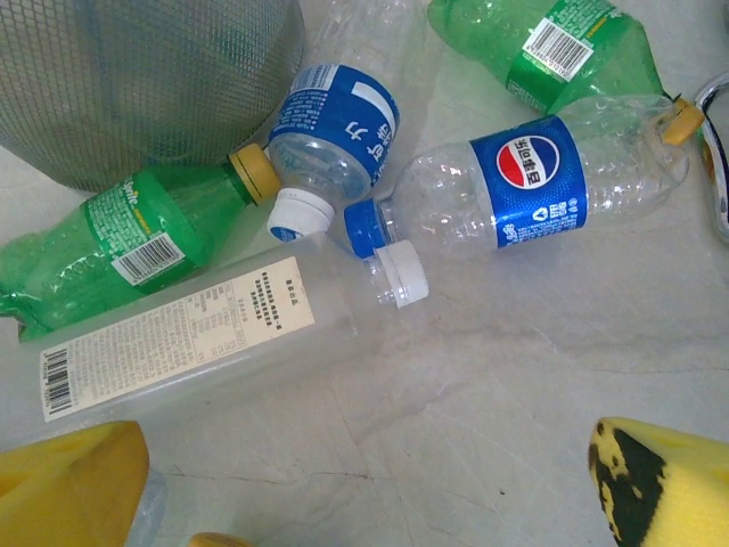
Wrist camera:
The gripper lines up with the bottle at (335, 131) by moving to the left.
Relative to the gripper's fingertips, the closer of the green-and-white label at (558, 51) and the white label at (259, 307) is the white label.
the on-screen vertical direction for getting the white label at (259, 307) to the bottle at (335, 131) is up
